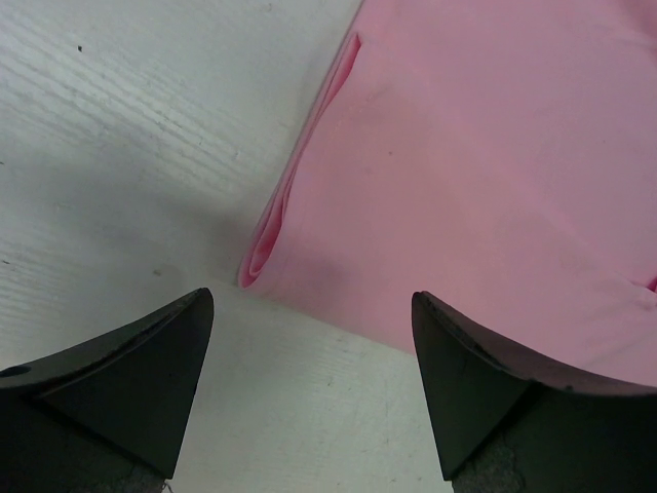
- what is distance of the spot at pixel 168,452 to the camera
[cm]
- 10.9 cm
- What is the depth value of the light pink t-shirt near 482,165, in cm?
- 24.7 cm
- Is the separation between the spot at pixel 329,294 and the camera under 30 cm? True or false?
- true
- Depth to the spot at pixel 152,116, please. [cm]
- 16.0 cm
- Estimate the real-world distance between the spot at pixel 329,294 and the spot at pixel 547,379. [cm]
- 15.0 cm
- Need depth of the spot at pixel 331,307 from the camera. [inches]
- 8.5 in
